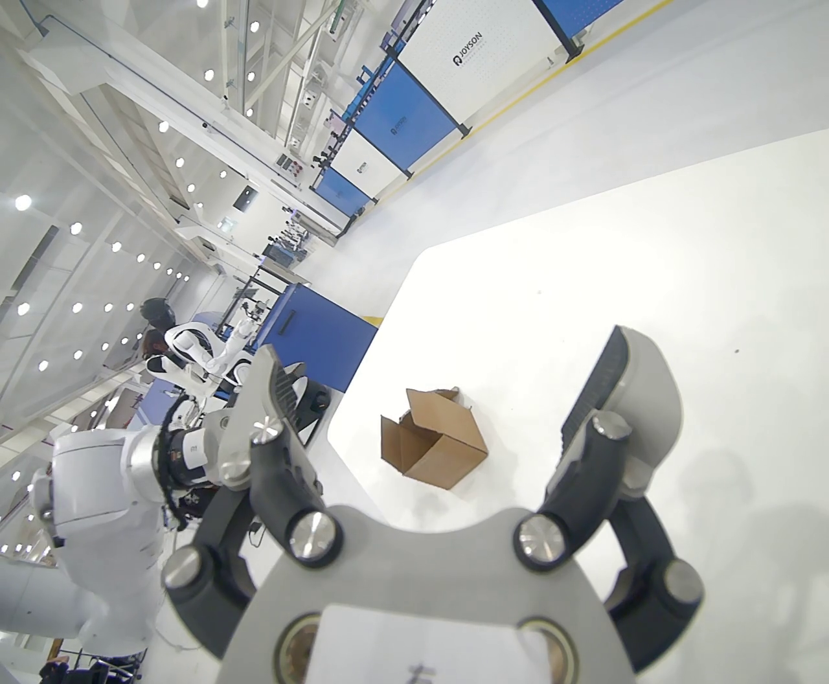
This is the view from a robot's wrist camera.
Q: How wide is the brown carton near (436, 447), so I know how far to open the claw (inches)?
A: 5
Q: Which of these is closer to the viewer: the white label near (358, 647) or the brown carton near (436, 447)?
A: white label
